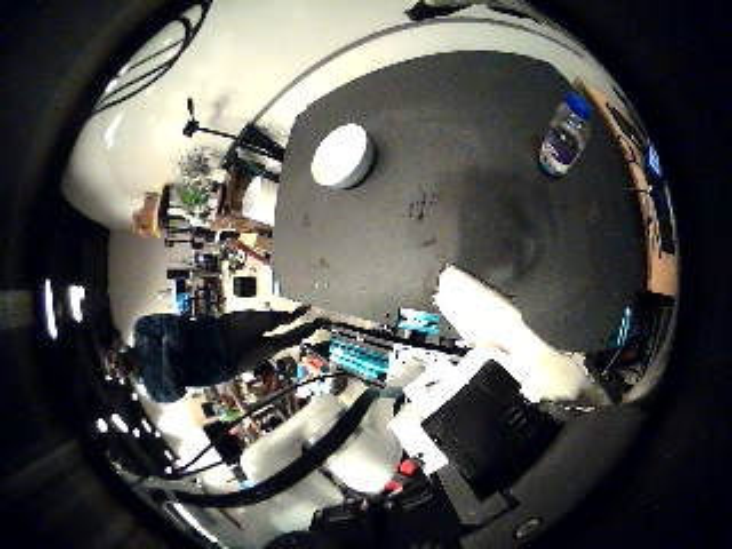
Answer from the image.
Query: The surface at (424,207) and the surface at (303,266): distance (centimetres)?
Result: 41.1 cm.
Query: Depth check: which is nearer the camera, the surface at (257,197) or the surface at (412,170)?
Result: The surface at (412,170).
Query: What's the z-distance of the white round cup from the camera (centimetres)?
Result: 46.8 cm.
